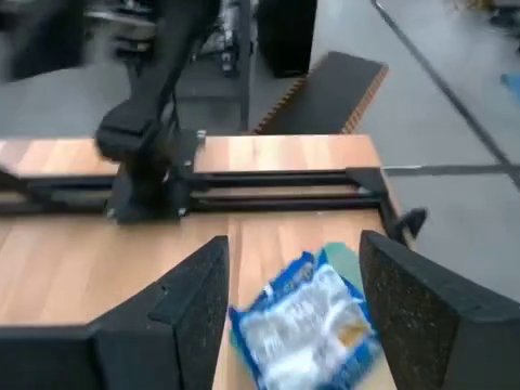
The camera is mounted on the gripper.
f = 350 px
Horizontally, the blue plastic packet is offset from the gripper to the right.
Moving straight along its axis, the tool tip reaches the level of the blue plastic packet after fifteen centimetres.
